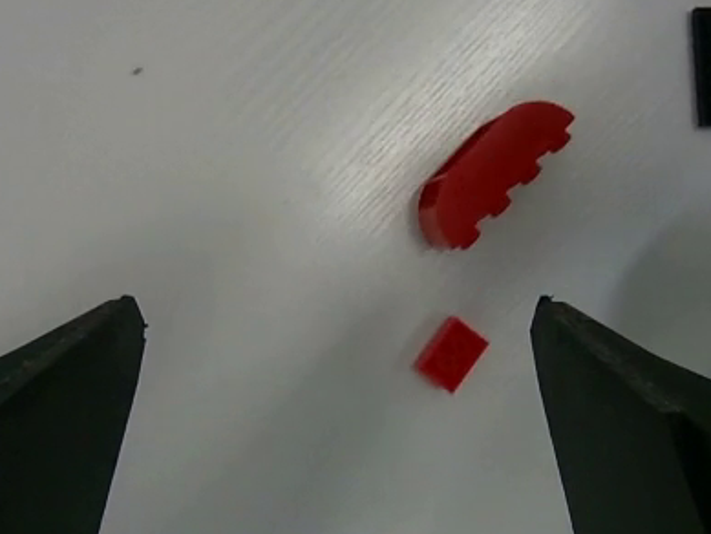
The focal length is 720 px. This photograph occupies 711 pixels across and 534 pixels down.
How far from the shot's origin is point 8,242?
25.4cm

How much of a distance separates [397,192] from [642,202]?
98 millimetres

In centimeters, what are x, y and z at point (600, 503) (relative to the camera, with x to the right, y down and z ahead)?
(3.7, 3.6, 10.9)

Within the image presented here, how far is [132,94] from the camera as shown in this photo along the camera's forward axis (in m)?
0.257

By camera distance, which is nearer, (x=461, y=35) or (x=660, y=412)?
(x=660, y=412)

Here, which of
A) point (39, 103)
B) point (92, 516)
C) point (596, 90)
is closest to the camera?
point (92, 516)

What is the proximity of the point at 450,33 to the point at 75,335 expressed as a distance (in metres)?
0.195

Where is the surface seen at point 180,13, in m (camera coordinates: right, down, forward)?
(-0.064, -0.093, 0.258)

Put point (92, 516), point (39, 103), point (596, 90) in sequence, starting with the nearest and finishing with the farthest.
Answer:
point (92, 516) → point (39, 103) → point (596, 90)

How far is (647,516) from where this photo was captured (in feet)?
0.300

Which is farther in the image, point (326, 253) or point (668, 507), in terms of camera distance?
point (326, 253)

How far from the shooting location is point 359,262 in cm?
26.7

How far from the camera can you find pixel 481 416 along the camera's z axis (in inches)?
10.80

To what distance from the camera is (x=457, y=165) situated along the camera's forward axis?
241mm

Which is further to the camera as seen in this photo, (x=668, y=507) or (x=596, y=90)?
(x=596, y=90)

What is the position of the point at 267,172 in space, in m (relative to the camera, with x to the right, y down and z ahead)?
(-0.032, -0.035, 0.263)

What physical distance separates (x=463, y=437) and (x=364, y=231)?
87 mm

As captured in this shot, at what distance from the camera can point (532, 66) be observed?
0.272 metres

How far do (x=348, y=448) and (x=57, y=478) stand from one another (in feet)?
0.546

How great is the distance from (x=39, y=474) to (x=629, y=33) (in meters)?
0.260

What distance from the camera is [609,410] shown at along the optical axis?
4.08 inches

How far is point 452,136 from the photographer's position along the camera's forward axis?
0.885ft

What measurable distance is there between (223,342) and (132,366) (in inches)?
4.55
